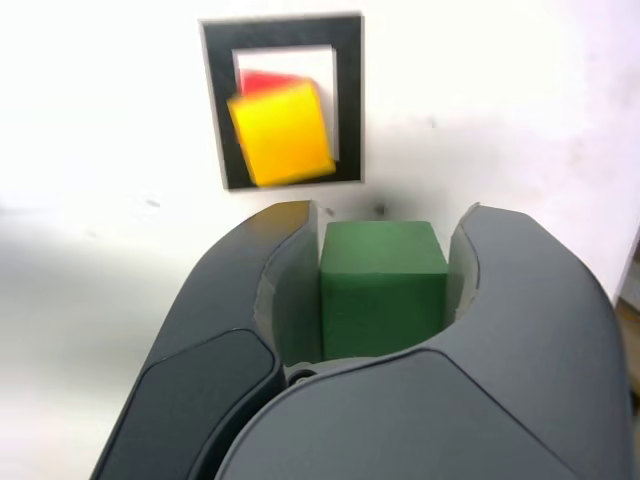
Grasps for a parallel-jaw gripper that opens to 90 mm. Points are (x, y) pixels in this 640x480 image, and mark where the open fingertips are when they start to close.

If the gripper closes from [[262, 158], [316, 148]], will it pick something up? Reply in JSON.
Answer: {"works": false, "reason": "too_narrow"}

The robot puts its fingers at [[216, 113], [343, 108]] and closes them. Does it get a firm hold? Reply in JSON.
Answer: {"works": true}

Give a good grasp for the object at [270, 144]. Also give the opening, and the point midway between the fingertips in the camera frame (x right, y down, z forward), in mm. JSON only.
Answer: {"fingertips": [[228, 142], [338, 111]], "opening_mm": 61, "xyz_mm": [-18, -61, 209]}

